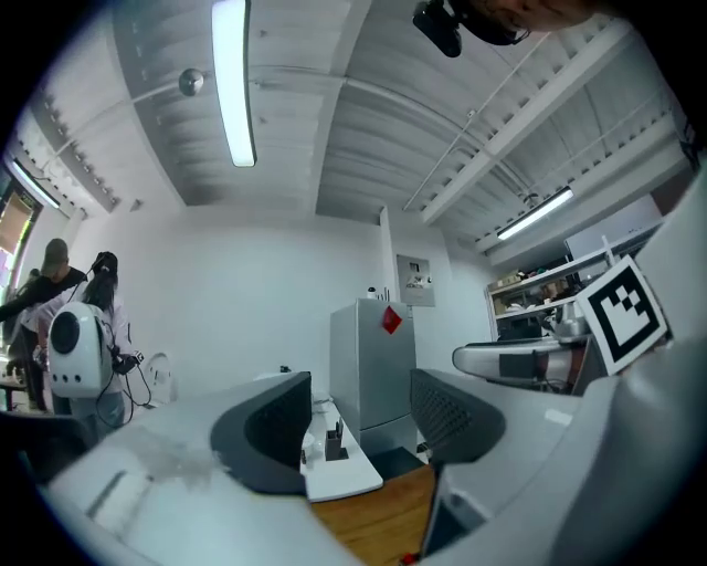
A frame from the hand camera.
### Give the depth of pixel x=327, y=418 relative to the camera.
2.7 ft, roughly.

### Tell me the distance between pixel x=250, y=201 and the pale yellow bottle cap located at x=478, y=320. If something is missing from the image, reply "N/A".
N/A

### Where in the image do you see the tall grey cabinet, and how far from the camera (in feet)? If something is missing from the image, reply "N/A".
x=369, y=355, 3.2 ft

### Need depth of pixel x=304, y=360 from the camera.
Pixel x=304, y=360 sits about 4.4 ft away.

